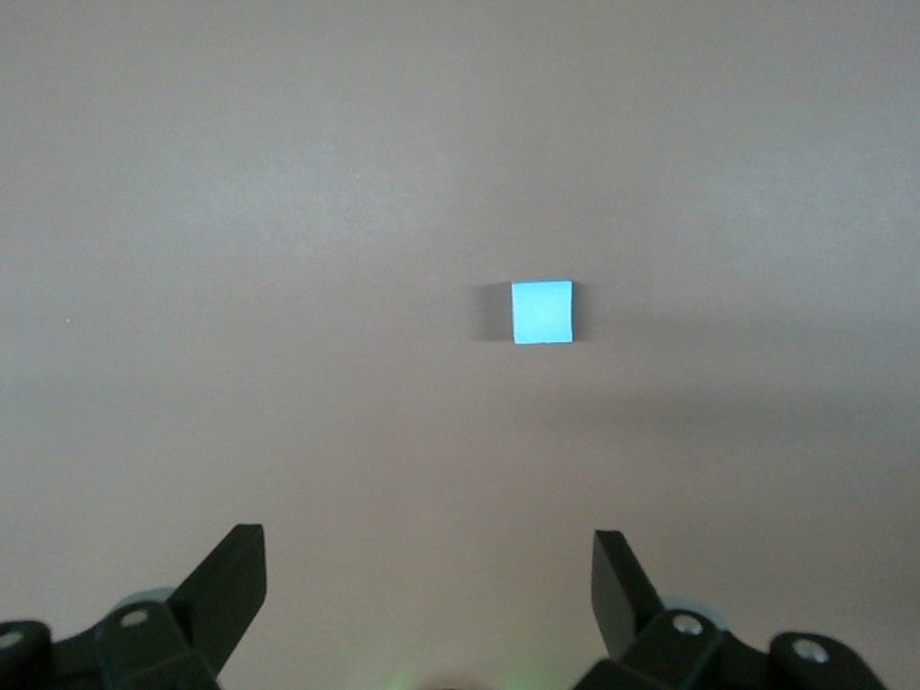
(1) Give the two-axis move, ignoring depth, that centers the gripper on the small light sky-blue matte cube. [cm]
Solution: 8.6 centimetres right / 7.3 centimetres up
(2) Determine if the end effector, advanced 20 centimetres along its pointing direction, would still be short of the small light sky-blue matte cube.
Solution: yes
